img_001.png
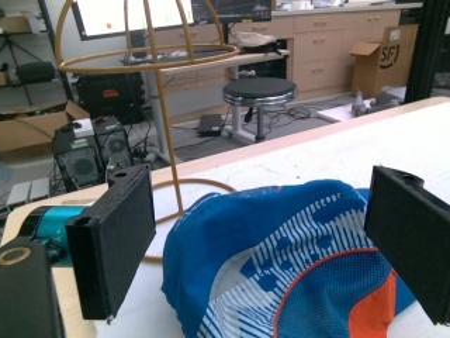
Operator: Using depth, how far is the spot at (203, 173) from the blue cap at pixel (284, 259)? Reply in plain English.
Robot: The segment joining the spot at (203, 173) and the blue cap at pixel (284, 259) has a length of 27 centimeters.
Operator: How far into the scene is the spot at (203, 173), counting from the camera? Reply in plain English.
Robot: The camera sees the spot at (203, 173) at a depth of 44 centimeters.
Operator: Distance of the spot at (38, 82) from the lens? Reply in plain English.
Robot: In this image, the depth of the spot at (38, 82) is roughly 242 centimeters.
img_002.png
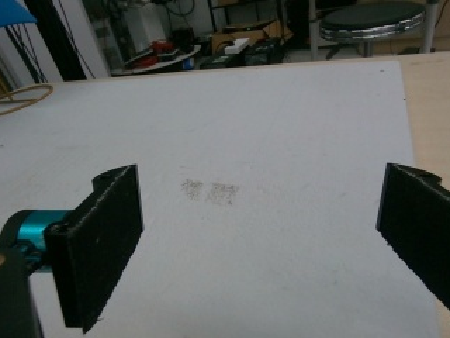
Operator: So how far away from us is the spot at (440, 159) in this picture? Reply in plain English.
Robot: The camera sees the spot at (440, 159) at a depth of 24 centimeters.
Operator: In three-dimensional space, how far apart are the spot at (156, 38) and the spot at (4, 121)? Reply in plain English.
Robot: Going straight from the spot at (156, 38) to the spot at (4, 121) covers 279 centimeters.
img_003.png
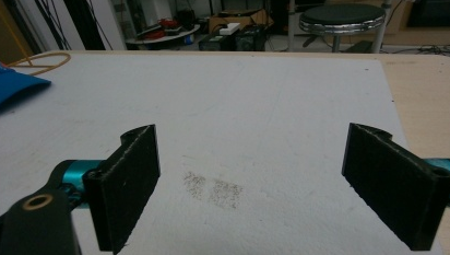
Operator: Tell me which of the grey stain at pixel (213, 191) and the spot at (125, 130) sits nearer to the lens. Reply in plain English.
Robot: Of the grey stain at pixel (213, 191) and the spot at (125, 130), the camera is closer to the grey stain at pixel (213, 191).
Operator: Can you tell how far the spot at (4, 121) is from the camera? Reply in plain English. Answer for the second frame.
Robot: Along the camera's viewing axis, the spot at (4, 121) is 51 centimeters out.
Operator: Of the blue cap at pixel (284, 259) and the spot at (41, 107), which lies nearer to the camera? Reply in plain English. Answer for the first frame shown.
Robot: When the blue cap at pixel (284, 259) and the spot at (41, 107) are compared by distance to the camera, the closer is the blue cap at pixel (284, 259).
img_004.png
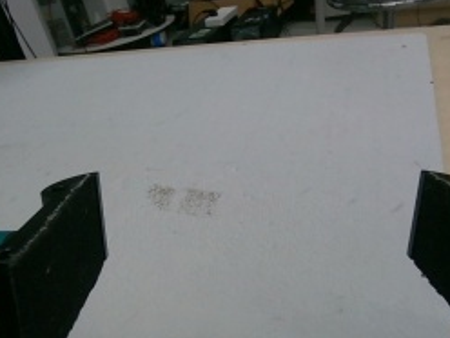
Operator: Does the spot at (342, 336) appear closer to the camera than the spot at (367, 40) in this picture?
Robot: yes
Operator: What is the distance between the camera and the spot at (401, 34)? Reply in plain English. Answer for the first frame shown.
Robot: The distance from the camera to the spot at (401, 34) is 267 centimeters.
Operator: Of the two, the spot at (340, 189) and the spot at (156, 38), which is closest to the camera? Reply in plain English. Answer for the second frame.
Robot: The spot at (340, 189) and the spot at (156, 38) differ in depth, and the closer of them is the spot at (340, 189).
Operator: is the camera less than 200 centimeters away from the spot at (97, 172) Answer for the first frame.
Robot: yes
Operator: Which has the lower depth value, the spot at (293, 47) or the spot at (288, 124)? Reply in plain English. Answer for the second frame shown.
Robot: Between the spot at (293, 47) and the spot at (288, 124), the lens is nearest to the spot at (288, 124).
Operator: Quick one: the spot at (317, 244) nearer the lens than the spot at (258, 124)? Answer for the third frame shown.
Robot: yes
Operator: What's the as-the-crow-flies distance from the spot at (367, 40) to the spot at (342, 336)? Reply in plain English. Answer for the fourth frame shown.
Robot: The estimated distance from the spot at (342, 336) to the spot at (367, 40) is 35 centimeters.
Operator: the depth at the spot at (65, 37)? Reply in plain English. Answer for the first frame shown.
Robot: The spot at (65, 37) lies at roughly 247 centimeters from the camera.
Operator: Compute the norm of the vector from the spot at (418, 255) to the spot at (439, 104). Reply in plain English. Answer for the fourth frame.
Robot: A straight line from the spot at (418, 255) to the spot at (439, 104) would be 25 centimeters long.
